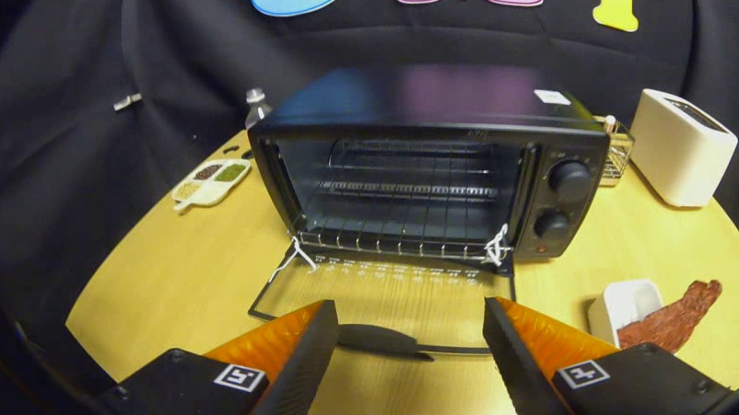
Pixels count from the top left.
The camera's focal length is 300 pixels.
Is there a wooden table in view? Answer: yes
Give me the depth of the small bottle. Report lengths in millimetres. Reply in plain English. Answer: 405 millimeters or so.
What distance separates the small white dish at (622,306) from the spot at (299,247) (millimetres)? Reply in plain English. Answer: About 361 millimeters, straight-line.
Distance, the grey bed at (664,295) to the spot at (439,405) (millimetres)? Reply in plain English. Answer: I can't tell, because I don't see any grey bed.
